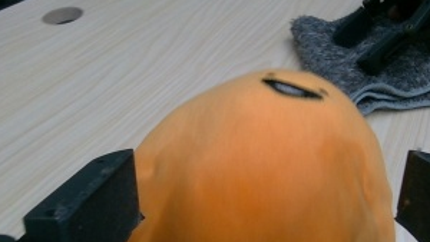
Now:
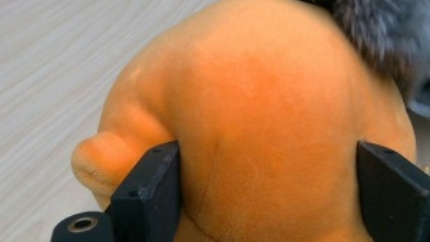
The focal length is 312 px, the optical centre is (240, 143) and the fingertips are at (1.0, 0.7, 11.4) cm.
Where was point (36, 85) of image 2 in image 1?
[63, 122]
